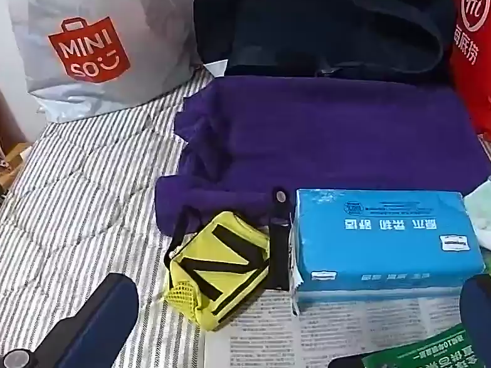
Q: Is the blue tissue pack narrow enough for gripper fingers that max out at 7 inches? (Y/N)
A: Y
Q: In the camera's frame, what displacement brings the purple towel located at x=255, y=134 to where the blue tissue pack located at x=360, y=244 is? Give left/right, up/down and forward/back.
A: Right by 3.9 inches, down by 3.9 inches, back by 6.5 inches
